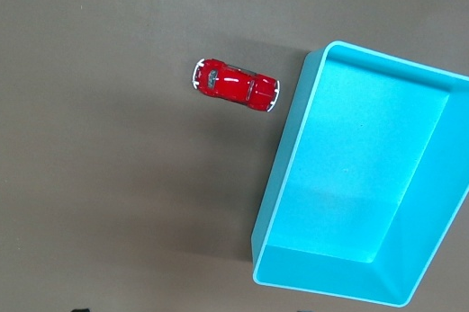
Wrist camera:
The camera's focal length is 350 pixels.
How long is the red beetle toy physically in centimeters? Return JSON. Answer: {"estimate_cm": 11.6}
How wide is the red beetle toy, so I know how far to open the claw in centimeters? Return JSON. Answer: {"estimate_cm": 4.2}
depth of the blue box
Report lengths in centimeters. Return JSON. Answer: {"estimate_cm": 53.8}
